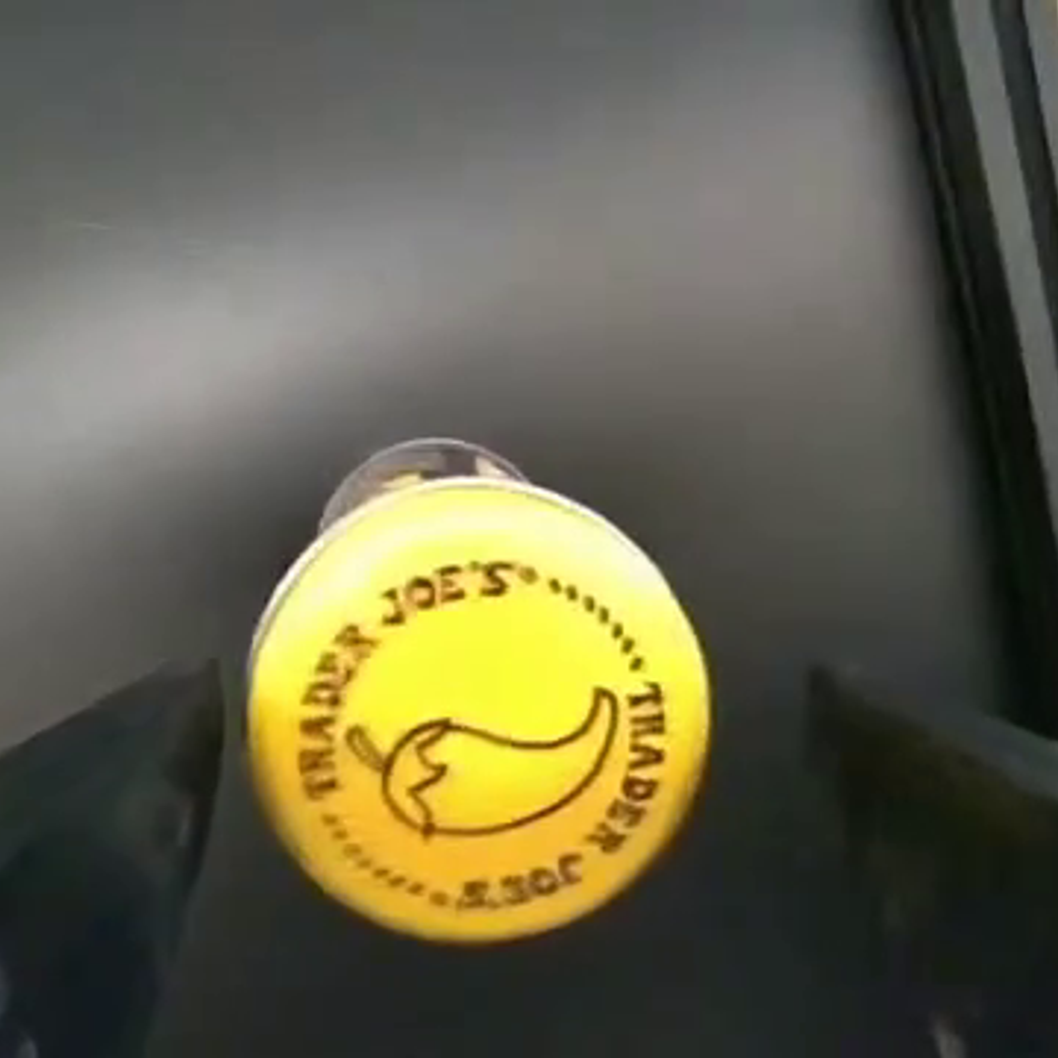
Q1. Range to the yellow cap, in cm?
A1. Around 9.2 cm

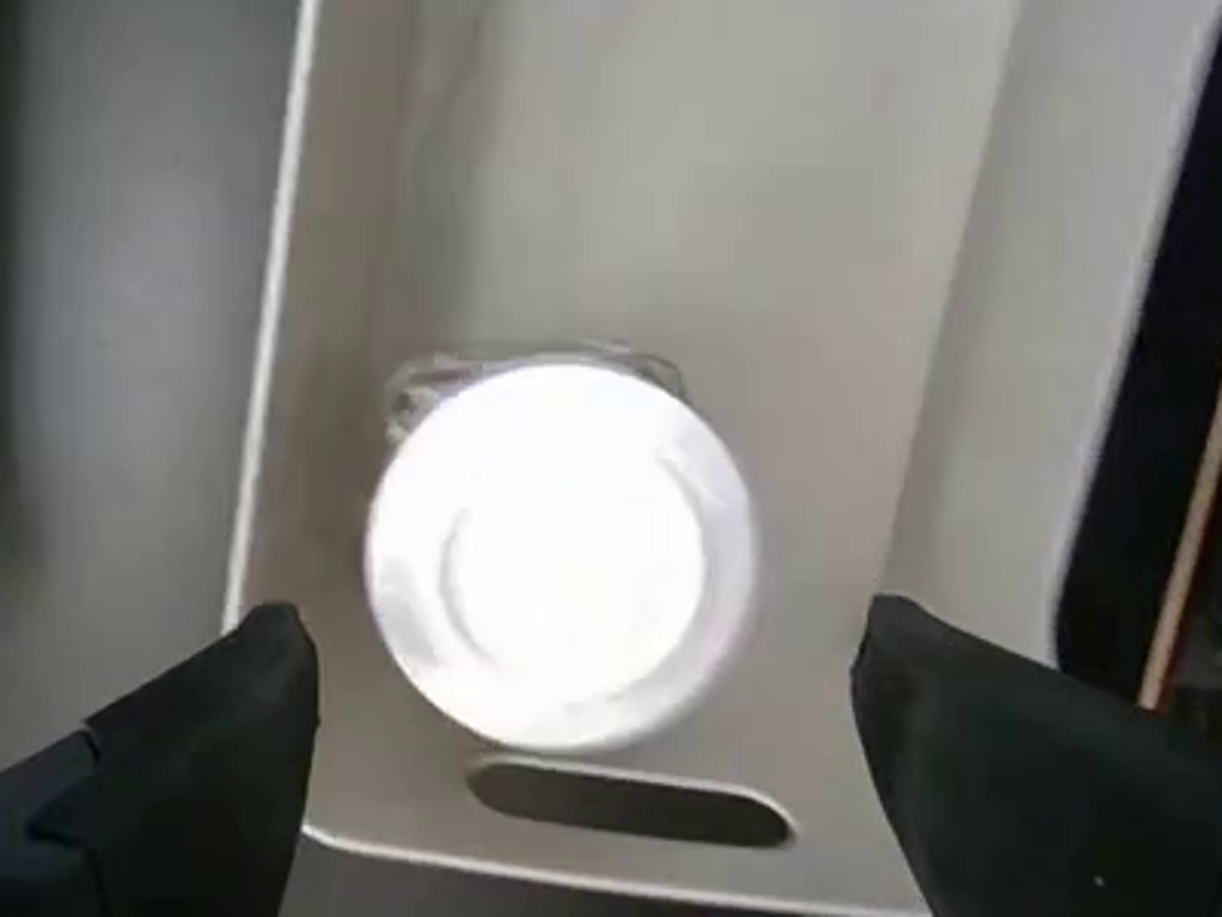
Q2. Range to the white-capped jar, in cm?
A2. Around 10.7 cm

